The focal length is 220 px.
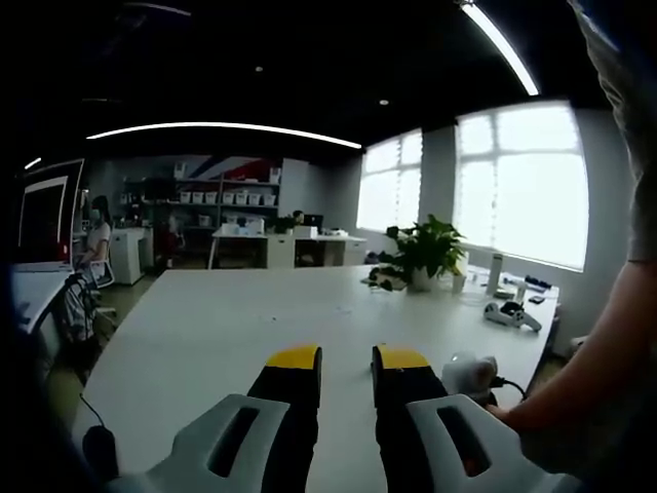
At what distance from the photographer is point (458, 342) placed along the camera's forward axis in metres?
0.494

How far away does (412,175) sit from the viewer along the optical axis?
329.9 cm

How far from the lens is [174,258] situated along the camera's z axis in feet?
10.014

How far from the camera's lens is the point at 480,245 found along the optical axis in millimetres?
2296

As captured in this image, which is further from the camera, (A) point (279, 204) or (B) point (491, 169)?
(A) point (279, 204)

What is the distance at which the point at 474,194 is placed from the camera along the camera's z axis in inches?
93.06

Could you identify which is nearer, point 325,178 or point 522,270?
point 522,270

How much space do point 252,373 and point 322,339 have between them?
0.206m

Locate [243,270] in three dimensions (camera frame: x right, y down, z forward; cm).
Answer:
(-51.3, 10.4, 104.4)

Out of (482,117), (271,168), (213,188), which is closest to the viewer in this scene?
(482,117)

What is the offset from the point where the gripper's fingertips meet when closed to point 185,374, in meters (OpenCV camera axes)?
(-0.289, 0.179, 0.149)

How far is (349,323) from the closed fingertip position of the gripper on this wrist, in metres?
0.510

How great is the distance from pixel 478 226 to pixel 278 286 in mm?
2500

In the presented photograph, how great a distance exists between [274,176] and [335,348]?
4.754m

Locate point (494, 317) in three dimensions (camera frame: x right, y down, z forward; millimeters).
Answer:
(538, 238, 604)

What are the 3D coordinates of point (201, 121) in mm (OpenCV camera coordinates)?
(-2514, -2300, 2752)

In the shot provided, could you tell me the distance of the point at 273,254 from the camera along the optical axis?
9.283 feet

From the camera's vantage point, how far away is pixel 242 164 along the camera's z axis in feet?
13.681

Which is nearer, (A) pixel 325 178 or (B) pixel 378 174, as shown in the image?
(B) pixel 378 174

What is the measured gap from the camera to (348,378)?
362 millimetres

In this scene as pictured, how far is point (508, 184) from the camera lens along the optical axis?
193.1 cm

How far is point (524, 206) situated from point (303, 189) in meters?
4.417

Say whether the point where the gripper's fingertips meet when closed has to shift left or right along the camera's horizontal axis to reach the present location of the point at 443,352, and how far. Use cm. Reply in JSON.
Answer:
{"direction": "right", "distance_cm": 25.2}

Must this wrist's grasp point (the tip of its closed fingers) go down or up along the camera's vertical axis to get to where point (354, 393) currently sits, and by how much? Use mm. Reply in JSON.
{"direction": "down", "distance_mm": 199}

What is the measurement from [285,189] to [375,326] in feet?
14.880

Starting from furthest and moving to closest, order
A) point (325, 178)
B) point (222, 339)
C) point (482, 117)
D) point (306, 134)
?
point (325, 178), point (306, 134), point (482, 117), point (222, 339)

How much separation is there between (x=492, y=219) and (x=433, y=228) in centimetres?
185.2
